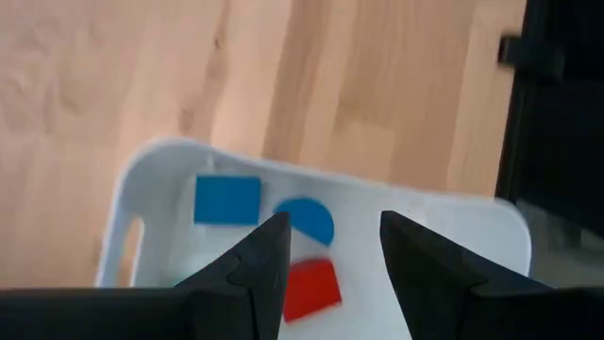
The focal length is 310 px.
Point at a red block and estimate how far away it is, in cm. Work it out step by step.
Location: (311, 289)
Endpoints: (302, 259), (313, 313)
Apparent span = sqrt((313 - 302)**2 + (313 - 259)**2) = 55 px
Real span ~ 3.5 cm
Distance from the camera = focal length * real span / apparent span = 310 * 3.5 / 55 = 19.7 cm
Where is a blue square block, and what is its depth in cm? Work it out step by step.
Location: (227, 200)
Endpoints: (194, 198), (259, 201)
Apparent span = sqrt((259 - 194)**2 + (201 - 198)**2) = 65 px
Real span ~ 4.0 cm
Distance from the camera = focal length * real span / apparent span = 310 * 4.0 / 65 = 19.1 cm
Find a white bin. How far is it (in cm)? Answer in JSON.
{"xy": [170, 161], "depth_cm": 15.3}
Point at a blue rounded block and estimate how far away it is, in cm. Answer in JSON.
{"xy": [310, 217], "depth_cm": 21.8}
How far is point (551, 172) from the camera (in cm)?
24.6
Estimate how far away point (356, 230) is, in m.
0.22
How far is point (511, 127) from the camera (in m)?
0.24
